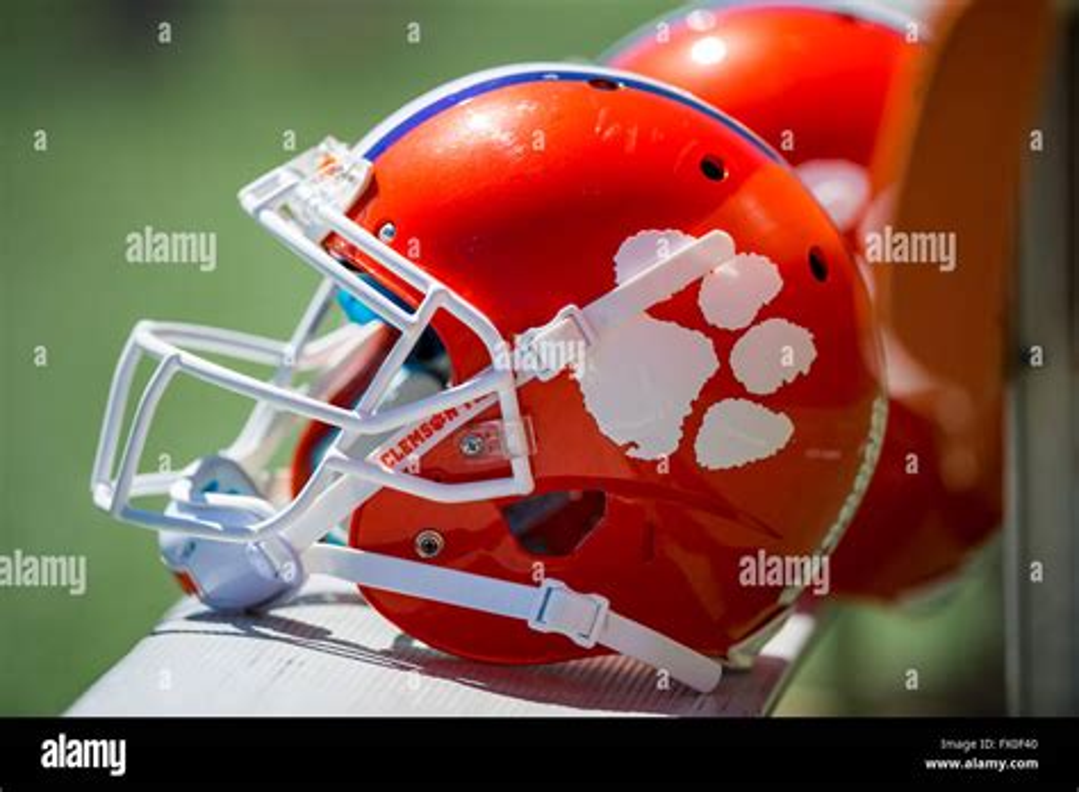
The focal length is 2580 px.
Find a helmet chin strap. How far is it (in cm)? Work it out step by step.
Position in the image: (422, 579)
Edges: (203, 597), (731, 251)
Apparent span = √((731 − 203)² + (597 − 251)²) = 631 px
True span ≈ 32.8 cm
Depth = focal length × true span / apparent span = 2580 × 32.8 / 631 = 134.1 cm
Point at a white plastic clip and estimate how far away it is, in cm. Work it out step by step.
Position in the image: (570, 613)
Edges: (538, 601), (606, 624)
Apparent span = √((606 − 538)² + (624 − 601)²) = 72 px
True span ≈ 3.7 cm
Depth = focal length × true span / apparent span = 2580 × 3.7 / 72 = 132.6 cm
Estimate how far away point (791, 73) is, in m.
1.578
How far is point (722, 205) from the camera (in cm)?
133.4
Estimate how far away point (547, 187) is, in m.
1.314
